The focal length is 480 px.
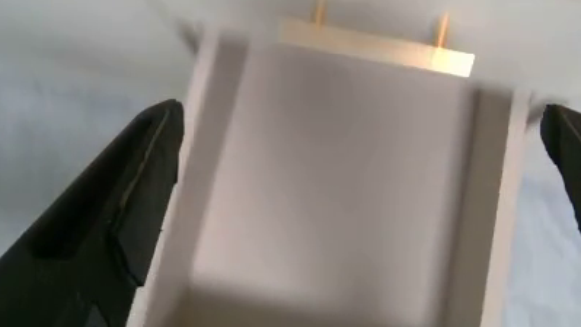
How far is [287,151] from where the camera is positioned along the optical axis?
62.7 cm

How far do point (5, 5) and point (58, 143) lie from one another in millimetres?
568

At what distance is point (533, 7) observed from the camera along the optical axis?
298mm

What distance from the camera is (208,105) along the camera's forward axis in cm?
53.2

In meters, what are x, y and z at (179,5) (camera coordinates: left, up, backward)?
(0.098, 0.143, -0.427)

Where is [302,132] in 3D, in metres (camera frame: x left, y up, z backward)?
(-0.017, 0.041, -0.625)

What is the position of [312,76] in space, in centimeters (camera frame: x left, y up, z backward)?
(-3.0, 11.6, -62.6)

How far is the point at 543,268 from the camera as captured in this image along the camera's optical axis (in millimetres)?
936

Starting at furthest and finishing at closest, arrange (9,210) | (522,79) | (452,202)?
(9,210) → (452,202) → (522,79)

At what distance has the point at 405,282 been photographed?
0.603 meters

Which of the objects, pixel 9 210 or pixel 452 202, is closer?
pixel 452 202

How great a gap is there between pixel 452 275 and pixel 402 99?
232mm

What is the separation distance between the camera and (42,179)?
1055mm

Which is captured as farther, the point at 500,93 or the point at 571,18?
the point at 500,93

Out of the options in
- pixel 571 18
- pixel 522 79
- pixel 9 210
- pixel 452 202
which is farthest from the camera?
pixel 9 210

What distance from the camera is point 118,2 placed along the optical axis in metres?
0.451

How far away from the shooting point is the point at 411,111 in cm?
60.9

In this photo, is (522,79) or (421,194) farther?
(421,194)

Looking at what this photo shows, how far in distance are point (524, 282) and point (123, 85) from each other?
85.7 cm

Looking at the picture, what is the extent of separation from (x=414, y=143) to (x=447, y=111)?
61 mm

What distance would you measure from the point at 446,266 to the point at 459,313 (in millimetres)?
69

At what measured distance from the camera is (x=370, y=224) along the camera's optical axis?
610 millimetres

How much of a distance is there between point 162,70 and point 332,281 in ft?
1.232
